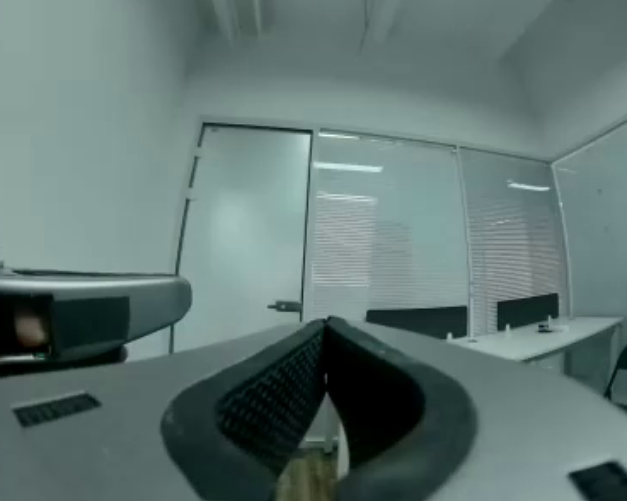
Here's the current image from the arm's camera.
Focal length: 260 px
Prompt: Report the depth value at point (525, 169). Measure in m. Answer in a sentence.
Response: The camera is 2.00 m from point (525, 169).

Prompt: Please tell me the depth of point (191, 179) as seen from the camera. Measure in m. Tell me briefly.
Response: Looks like 1.79 m.

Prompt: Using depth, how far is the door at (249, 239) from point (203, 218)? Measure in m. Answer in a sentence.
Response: I'd say 0.37 m.

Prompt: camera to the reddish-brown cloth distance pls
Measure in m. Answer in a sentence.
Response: I don't see a reddish-brown cloth.

